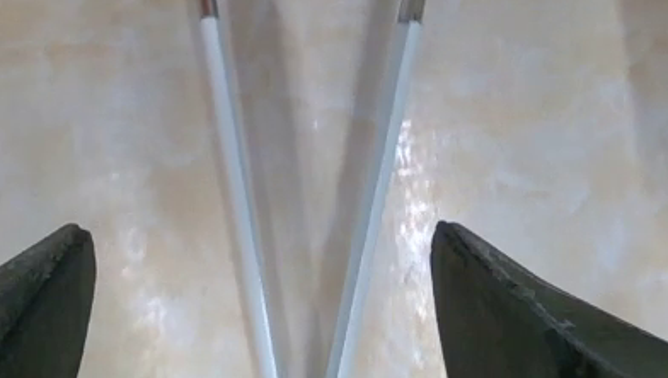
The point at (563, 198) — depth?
Looks like 254 millimeters.
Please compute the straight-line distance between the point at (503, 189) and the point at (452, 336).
I'd say 121 millimeters.
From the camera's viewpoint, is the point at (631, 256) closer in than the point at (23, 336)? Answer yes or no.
No.
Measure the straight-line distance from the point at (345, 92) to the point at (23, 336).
154 millimeters
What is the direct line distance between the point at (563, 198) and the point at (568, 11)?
About 62 millimeters, straight-line.
